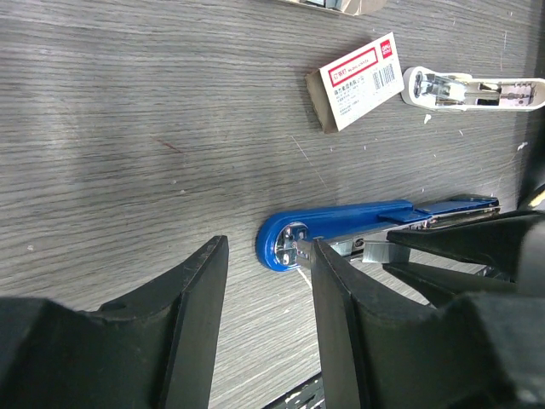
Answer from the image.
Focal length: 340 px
<question>The red-and-white cardboard box at x=349, y=87 width?</question>
<answer>0.036 m</answer>
